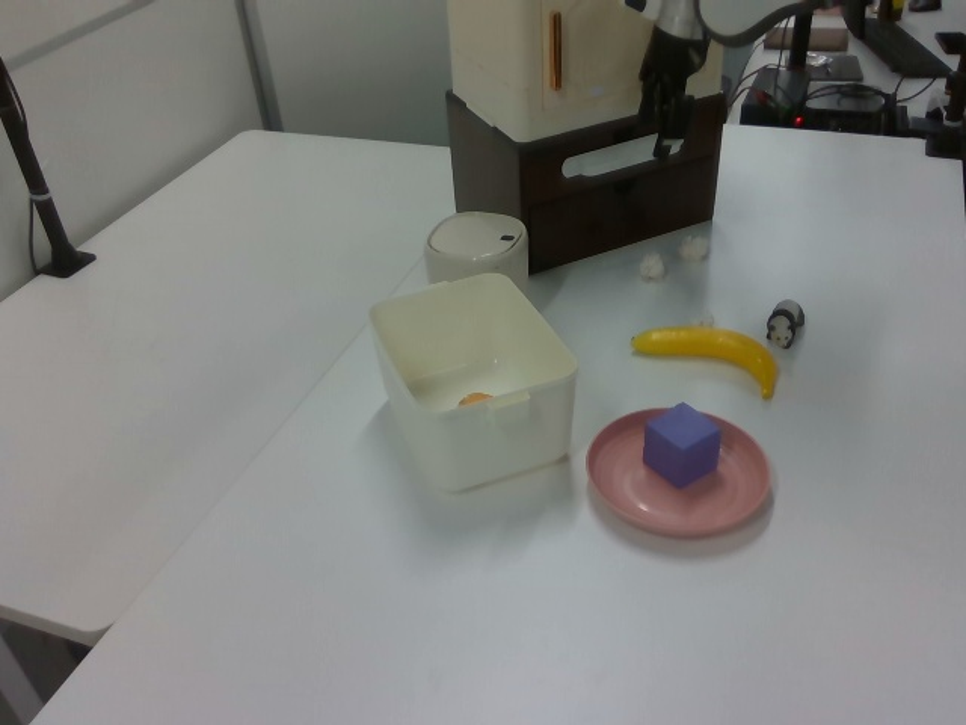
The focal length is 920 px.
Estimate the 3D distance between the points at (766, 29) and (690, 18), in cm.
14.9
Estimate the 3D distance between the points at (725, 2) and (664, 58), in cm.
19.1
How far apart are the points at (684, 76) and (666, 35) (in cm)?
5.6
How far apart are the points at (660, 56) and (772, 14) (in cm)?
21.7
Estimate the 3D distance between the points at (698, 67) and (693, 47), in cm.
3.4
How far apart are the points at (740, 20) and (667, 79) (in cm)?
21.8
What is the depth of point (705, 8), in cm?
99.5
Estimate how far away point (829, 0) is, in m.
0.934
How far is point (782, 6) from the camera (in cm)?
95.8
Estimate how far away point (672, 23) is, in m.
1.124
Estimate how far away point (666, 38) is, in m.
1.152
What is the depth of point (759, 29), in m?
0.985
